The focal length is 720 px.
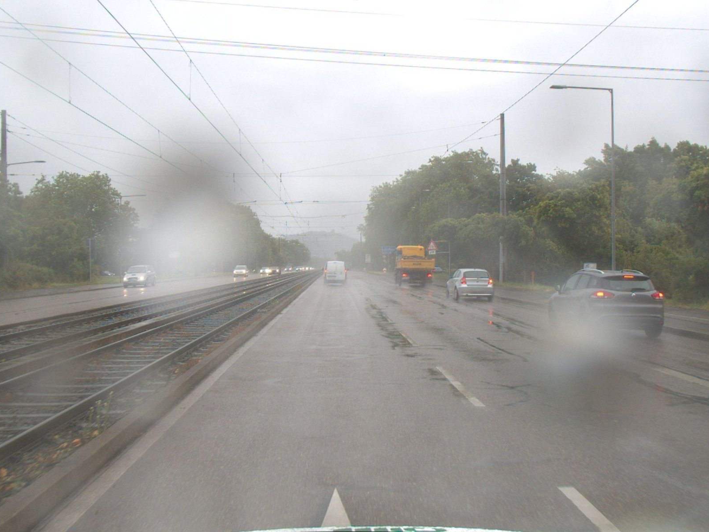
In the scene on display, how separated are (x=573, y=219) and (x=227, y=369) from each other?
26.9m

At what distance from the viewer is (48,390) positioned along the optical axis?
390 inches

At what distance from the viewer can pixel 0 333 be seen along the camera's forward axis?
1731 centimetres

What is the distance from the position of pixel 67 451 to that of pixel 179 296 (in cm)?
3209

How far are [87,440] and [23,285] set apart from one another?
45.9 m

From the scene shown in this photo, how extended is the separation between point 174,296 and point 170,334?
19.7 metres

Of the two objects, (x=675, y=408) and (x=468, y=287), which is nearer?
(x=675, y=408)

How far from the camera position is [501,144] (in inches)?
1981

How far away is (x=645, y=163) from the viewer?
67.5m

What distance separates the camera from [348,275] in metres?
52.9

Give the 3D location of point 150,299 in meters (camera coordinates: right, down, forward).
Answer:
(-9.15, 1.40, 32.04)

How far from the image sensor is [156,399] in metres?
8.63

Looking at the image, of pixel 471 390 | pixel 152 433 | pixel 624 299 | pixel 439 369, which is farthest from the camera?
pixel 624 299

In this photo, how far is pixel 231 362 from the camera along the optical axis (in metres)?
11.2

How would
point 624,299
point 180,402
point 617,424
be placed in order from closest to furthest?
point 617,424 < point 180,402 < point 624,299

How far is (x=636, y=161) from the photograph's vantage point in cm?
6701

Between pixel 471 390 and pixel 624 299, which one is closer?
pixel 471 390

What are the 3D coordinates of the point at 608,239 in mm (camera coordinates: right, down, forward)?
(12063, -1226, 34038)

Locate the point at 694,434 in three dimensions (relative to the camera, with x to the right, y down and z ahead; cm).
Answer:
(320, 151, 676)

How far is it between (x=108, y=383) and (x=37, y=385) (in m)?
0.96

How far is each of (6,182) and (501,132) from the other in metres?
32.2

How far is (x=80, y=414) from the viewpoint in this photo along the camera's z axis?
25.3 ft

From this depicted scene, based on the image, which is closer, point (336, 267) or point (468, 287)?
point (468, 287)
